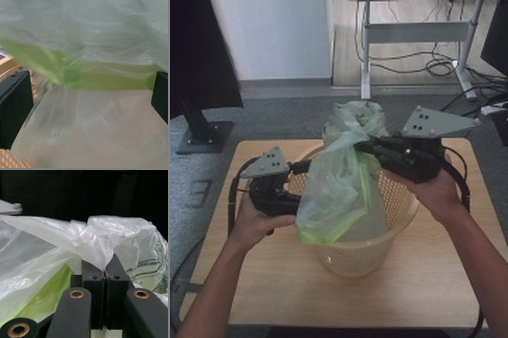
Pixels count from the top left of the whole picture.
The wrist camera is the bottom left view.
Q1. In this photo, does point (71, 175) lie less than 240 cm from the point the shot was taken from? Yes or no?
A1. yes

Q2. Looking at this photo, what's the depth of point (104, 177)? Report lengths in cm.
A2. 135.5

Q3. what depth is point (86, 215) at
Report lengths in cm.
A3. 144.6

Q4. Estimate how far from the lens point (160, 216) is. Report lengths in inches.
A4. 60.0

